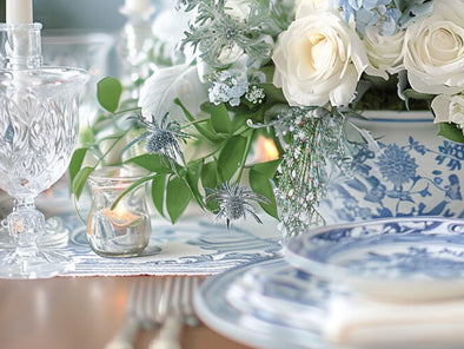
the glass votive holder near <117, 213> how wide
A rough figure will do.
2 inches
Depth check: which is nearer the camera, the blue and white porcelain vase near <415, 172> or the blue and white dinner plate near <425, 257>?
The blue and white dinner plate
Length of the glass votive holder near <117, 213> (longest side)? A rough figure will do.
3 inches
